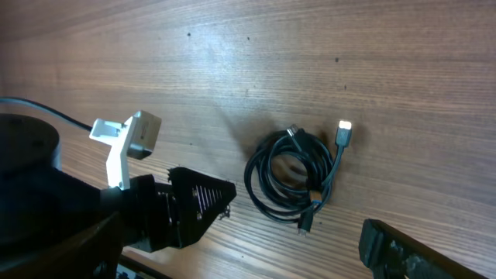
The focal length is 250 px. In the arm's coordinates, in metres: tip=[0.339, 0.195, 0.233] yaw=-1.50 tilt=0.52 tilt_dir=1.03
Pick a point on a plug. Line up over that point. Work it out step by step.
Plug: pixel (343, 134)
Where the gripper would land: (329, 142)
Gap right in the image: about 0.018 m
Gap up in the image: about 0.015 m
Image right, in the arm's axes = (cos(yaw), sin(yaw)) = (cos(-1.50), sin(-1.50)) = (0.071, -0.997)
Image up, in the arm's axes = (-sin(yaw), cos(yaw)) = (0.997, 0.071)
Move = gap right * image right + gap up * image up = 0.018 * (0.071, -0.997) + 0.015 * (0.997, 0.071) = (0.016, -0.017) m
Goal = tip + move = (0.339, 0.195) + (0.016, -0.017) = (0.355, 0.178) m
Length of the move = sqrt(0.016^2 + (-0.017)^2) = 0.023 m
Lined up before moving (within 0.02 m)? 0.023 >= 0.02, so no
